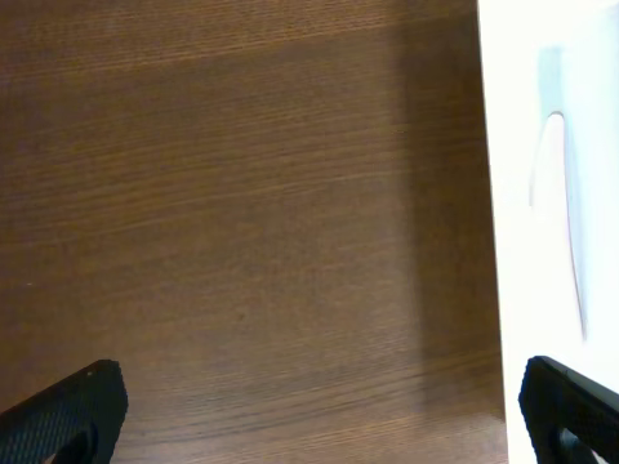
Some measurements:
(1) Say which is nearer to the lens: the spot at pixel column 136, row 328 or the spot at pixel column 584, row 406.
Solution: the spot at pixel column 584, row 406
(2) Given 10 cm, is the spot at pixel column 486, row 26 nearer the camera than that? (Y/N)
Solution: N
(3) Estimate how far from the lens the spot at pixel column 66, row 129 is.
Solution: 29.6 cm
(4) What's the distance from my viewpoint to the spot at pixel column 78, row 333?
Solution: 30.3 cm
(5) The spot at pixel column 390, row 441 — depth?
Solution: 30.6 cm
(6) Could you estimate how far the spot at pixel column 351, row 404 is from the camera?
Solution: 30.5 cm
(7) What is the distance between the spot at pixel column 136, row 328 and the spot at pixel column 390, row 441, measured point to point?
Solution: 20.3 cm
